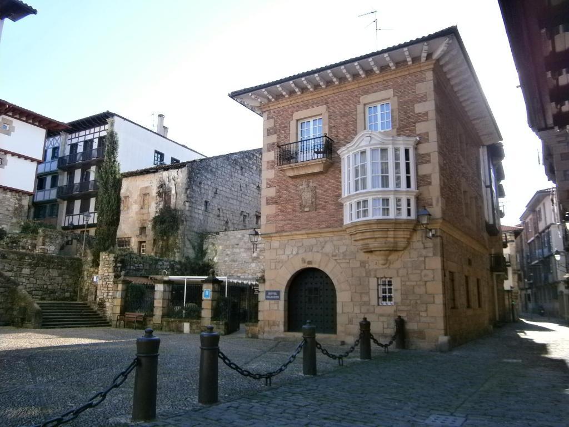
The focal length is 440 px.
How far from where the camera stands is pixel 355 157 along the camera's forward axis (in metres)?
13.9

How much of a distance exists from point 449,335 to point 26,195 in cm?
2907

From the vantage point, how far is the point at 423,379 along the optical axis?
8148 mm

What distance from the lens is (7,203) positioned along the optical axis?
2911 cm

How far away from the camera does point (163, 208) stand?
27.3 metres

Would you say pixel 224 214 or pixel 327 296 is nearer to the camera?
pixel 327 296

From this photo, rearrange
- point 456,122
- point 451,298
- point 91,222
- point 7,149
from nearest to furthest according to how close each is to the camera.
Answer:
1. point 451,298
2. point 456,122
3. point 7,149
4. point 91,222

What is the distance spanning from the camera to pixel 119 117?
34.0m

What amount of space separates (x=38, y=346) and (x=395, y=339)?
9795 millimetres

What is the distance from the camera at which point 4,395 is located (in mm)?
6270

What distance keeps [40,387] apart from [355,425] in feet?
16.3

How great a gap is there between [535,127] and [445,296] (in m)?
8.50

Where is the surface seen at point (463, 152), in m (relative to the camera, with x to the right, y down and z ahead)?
(6.94, -2.39, 17.12)

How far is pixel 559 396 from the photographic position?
6.84 m

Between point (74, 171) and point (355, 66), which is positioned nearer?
point (355, 66)

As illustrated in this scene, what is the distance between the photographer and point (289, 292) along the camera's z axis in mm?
15359

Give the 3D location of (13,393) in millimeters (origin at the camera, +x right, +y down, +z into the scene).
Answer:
(-3930, 2608, 6391)

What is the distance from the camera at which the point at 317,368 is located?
908cm

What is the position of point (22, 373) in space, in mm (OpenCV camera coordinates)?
(-4741, 2891, 7973)

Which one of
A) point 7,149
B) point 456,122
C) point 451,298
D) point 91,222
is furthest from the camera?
point 91,222

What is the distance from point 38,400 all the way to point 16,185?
28164mm

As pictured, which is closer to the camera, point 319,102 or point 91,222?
point 319,102

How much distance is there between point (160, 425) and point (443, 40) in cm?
1245
